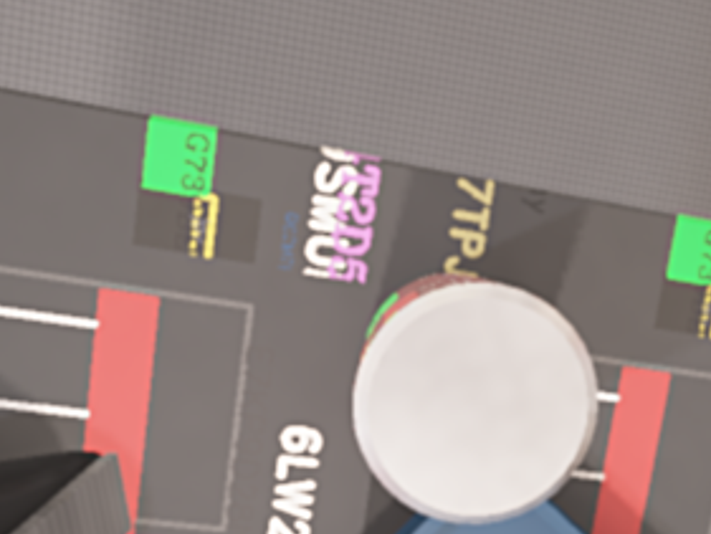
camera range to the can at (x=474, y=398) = 216 mm
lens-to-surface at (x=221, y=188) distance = 329 mm
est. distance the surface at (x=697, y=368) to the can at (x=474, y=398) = 160 mm
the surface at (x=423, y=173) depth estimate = 325 mm
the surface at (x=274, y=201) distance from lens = 328 mm
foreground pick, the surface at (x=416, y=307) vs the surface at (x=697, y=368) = the surface at (x=416, y=307)
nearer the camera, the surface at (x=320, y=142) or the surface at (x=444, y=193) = the surface at (x=444, y=193)
